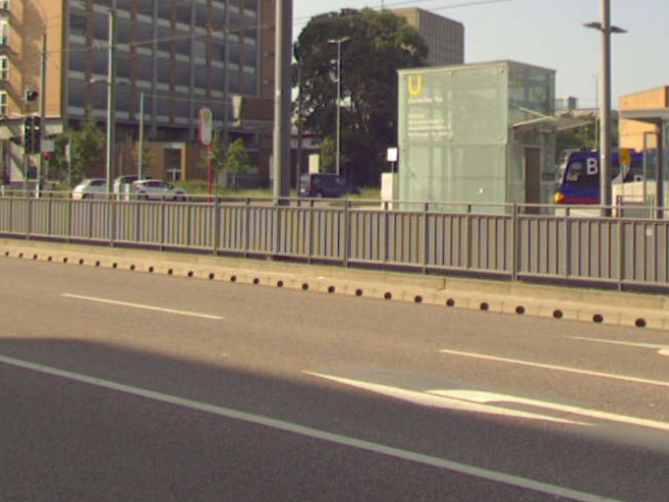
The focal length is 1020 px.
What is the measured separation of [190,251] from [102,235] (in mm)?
2558

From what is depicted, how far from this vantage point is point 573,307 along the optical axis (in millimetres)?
11376

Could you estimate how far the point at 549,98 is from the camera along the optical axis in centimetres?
2435

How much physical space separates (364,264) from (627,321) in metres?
4.30

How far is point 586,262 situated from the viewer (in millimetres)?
11827

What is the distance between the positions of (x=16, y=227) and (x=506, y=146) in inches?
474

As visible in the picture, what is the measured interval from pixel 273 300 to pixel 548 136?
16.4 m

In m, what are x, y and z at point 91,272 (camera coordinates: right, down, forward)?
(-3.98, 0.31, 17.00)

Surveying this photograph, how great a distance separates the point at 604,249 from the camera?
11.7 meters

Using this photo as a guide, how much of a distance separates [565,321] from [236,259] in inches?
261

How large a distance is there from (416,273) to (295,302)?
1939 millimetres

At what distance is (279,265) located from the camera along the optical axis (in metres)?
15.2

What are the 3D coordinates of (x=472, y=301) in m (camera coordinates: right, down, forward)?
(1.66, 0.58, 12.18)

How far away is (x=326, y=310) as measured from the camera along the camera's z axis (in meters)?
12.0

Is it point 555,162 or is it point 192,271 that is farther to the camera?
point 555,162

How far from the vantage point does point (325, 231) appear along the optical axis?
14.7 meters

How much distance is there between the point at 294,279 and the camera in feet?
47.8

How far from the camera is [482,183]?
85.5 feet

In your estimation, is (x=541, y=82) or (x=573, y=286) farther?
(x=541, y=82)

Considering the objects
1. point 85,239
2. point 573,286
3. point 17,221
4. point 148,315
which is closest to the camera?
point 148,315

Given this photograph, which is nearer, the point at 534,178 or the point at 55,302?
the point at 55,302

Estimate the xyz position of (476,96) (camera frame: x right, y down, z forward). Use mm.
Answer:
(3690, -3904, 25992)

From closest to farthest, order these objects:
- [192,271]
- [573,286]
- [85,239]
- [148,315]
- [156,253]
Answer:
[148,315]
[573,286]
[192,271]
[156,253]
[85,239]
